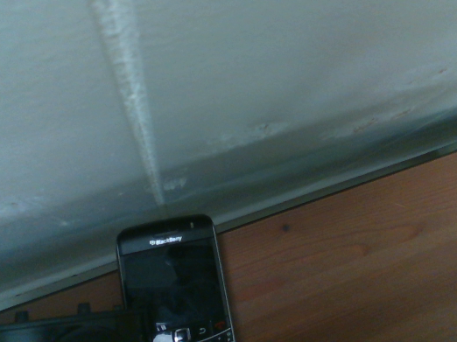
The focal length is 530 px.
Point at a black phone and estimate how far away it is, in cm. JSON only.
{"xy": [171, 271], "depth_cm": 30.4}
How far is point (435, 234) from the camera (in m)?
0.350
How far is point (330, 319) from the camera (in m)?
0.329
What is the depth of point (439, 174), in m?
0.362
